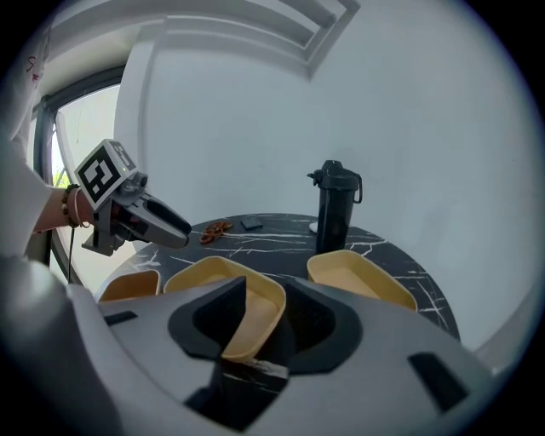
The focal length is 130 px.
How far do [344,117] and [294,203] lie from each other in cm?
55.3

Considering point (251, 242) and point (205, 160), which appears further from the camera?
point (205, 160)

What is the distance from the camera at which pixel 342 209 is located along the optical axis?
0.244m

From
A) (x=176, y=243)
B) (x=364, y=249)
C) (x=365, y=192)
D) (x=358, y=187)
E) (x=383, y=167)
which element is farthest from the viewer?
(x=365, y=192)

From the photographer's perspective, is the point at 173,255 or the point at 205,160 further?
the point at 205,160

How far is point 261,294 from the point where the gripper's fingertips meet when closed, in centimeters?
10.1

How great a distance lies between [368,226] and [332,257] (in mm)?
500

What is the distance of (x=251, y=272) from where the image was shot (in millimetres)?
185

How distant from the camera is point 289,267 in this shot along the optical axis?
257 mm

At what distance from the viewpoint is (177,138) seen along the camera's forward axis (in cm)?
40.8

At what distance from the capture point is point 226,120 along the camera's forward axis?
478 mm

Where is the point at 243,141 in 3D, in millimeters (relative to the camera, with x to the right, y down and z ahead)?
(-112, -352, 542)

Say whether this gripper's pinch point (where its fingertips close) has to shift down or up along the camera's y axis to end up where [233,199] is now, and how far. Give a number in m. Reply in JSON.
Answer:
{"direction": "up", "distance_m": 0.138}

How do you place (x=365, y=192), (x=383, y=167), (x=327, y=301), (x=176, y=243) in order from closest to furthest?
(x=327, y=301) < (x=176, y=243) < (x=383, y=167) < (x=365, y=192)

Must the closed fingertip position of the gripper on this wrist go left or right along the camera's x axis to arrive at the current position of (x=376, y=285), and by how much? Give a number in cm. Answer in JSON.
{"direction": "right", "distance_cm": 18.8}

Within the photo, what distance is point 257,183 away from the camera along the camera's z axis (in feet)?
2.063

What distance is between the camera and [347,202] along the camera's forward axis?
0.781 feet

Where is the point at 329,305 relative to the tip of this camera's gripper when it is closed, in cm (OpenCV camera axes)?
(4.1, -0.4, -4.7)

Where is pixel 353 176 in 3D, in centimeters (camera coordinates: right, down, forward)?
(17.2, -8.1, 22.3)

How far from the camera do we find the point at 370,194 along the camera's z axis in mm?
523

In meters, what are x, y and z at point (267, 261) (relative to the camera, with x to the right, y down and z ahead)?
(-0.001, 0.099, 0.283)

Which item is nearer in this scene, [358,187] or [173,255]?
[358,187]

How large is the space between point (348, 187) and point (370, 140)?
0.501 meters

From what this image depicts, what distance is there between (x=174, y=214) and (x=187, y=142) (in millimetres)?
408

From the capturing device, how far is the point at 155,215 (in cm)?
15.4

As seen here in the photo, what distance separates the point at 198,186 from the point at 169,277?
1.338ft

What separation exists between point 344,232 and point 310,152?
1.853 ft
